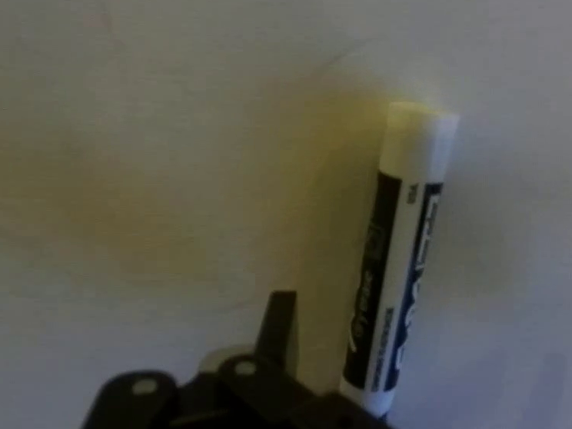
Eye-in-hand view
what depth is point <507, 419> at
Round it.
I'd estimate 19 centimeters.
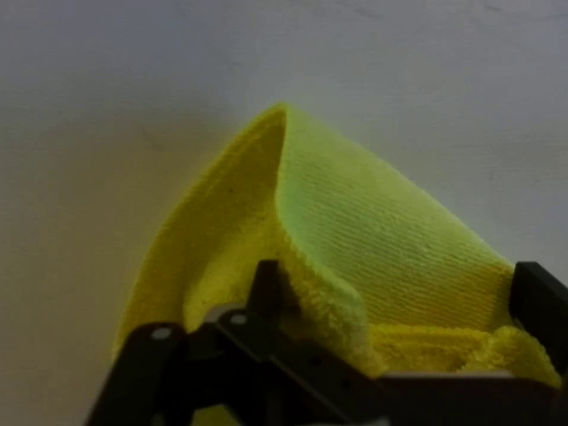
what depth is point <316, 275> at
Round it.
I'd estimate 14 centimeters.
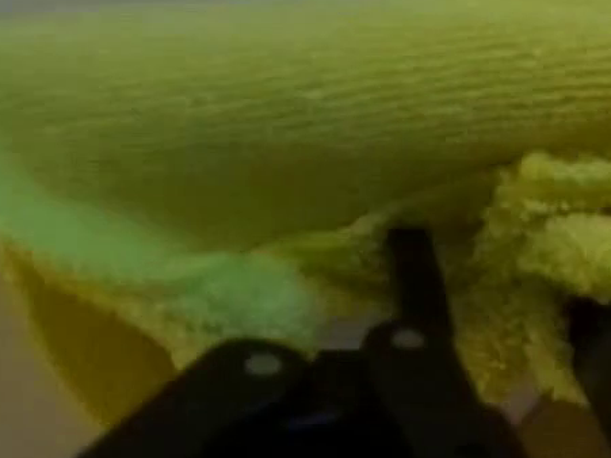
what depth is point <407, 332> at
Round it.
I'd estimate 13 centimeters.
